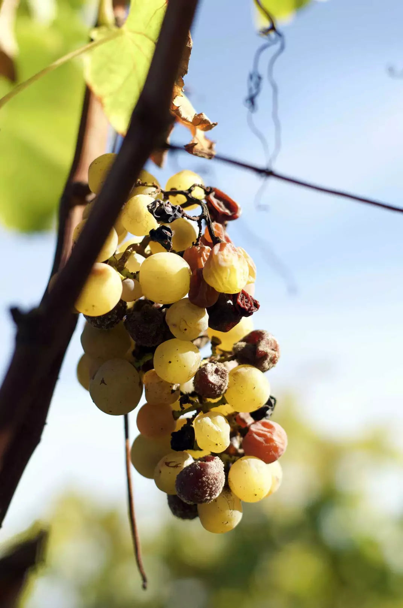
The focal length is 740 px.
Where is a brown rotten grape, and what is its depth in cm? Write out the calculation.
Location: (201, 480)
Opposite edges: (179, 497), (222, 463)
Apparent size = √((222 − 179)² + (497 − 463)²) = 55 px
True size ≈ 1.5 cm
Distance from the camera = focal length × true size / apparent size = 740 × 1.5 / 55 = 20.2 cm
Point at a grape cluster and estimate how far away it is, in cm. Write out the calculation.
Location: (165, 345)
Opposite edges: (114, 157), (226, 531)
Apparent size = √((226 − 114)² + (531 − 157)²) = 390 px
True size ≈ 11.2 cm
Distance from the camera = focal length × true size / apparent size = 740 × 11.2 / 390 = 21.3 cm
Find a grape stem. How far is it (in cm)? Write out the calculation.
Location: (132, 506)
Opposite edges: (124, 414), (143, 588)
Apparent size = √((143 − 124)² + (588 − 414)²) = 175 px
True size ≈ 5.5 cm
Distance from the camera = focal length × true size / apparent size = 740 × 5.5 / 175 = 23.3 cm
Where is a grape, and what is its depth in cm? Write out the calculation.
Location: (116, 387)
Opposite edges: (114, 415), (118, 359)
Apparent size = √((118 − 114)² + (415 − 359)²) = 56 px
True size ≈ 1.6 cm
Distance from the camera = focal length × true size / apparent size = 740 × 1.6 / 56 = 21.1 cm
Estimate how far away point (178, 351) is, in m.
0.205
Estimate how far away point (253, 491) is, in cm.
21.3
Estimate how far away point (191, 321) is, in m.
0.200
